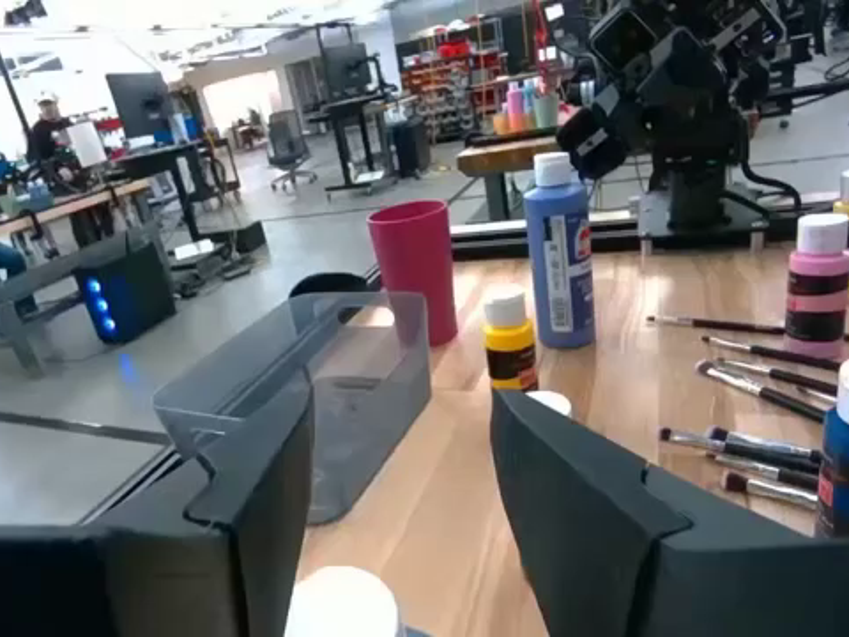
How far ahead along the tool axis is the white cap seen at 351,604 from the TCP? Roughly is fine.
2 centimetres

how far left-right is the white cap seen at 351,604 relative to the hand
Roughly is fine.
1 centimetre to the left

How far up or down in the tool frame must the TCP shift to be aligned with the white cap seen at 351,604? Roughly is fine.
6 centimetres down

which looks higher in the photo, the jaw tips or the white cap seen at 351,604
the jaw tips

